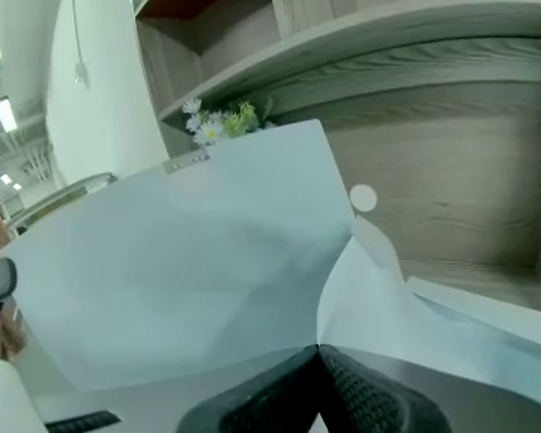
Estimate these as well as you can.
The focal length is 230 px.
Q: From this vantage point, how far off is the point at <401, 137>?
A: 282 millimetres
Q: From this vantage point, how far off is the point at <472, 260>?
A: 268 millimetres
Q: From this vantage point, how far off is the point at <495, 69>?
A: 160 millimetres
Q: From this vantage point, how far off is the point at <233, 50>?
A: 397 millimetres
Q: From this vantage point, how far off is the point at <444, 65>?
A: 199 millimetres
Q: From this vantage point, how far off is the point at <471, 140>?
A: 218 millimetres
